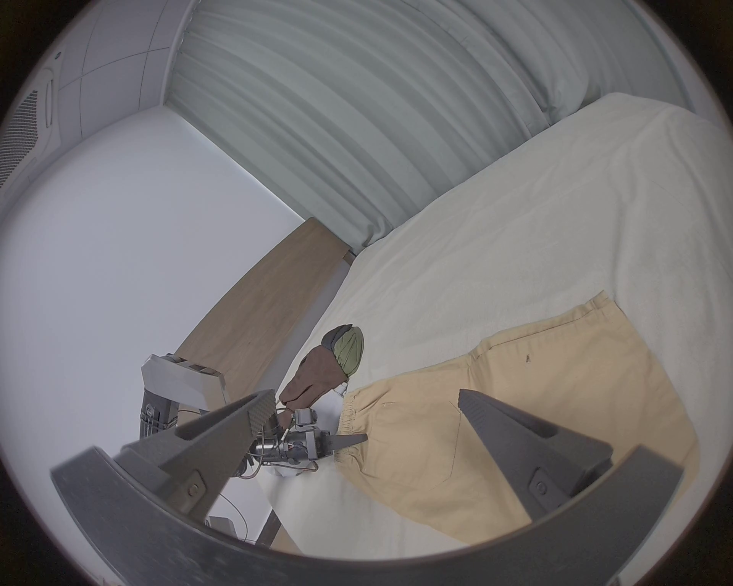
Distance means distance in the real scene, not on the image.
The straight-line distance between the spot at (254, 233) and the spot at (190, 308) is sixty-one centimetres.
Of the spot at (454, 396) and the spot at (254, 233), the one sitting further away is the spot at (254, 233).
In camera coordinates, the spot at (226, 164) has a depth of one hundred seventeen centimetres.
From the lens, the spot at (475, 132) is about seventy-four centimetres away.
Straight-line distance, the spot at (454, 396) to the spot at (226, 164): one hundred ninety centimetres.
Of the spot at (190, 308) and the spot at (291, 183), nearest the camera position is the spot at (190, 308).
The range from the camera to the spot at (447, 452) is nineteen centimetres.
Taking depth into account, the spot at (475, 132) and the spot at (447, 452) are one hundred twenty-three centimetres apart.
